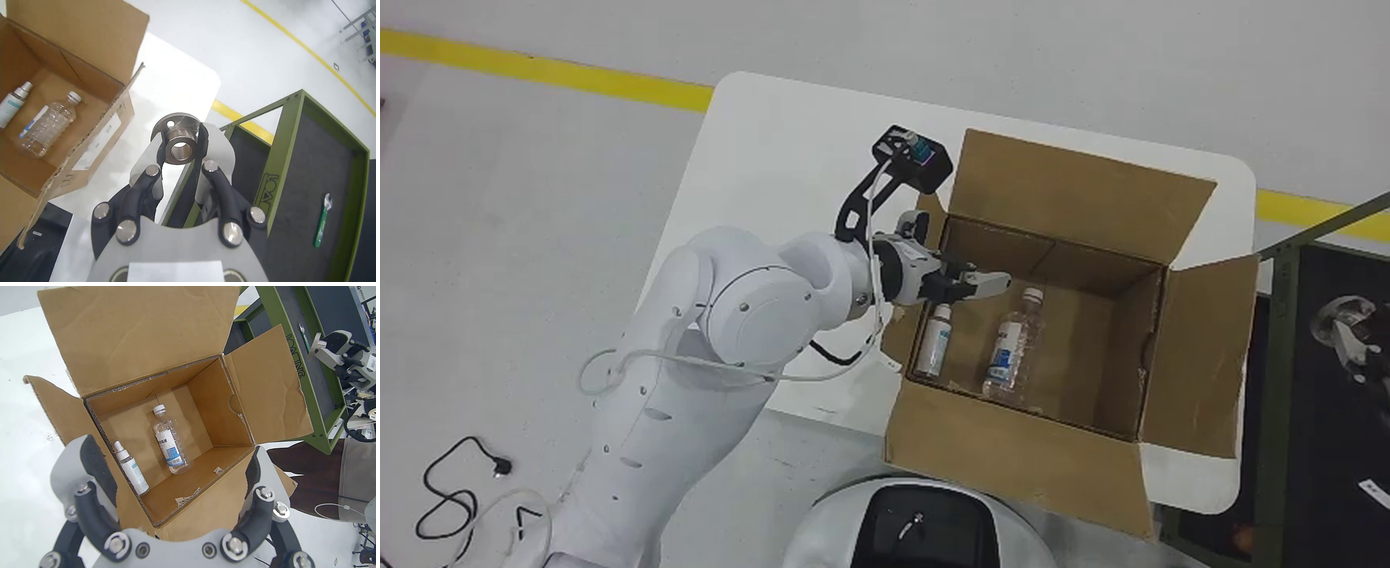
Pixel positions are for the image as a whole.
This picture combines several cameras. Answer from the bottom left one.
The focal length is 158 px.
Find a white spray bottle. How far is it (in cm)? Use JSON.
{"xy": [131, 469], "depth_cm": 35.7}
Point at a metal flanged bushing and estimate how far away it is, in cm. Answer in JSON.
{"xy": [318, 343], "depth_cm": 29.1}
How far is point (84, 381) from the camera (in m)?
0.207
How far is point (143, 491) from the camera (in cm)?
37.1
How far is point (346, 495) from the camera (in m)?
0.534
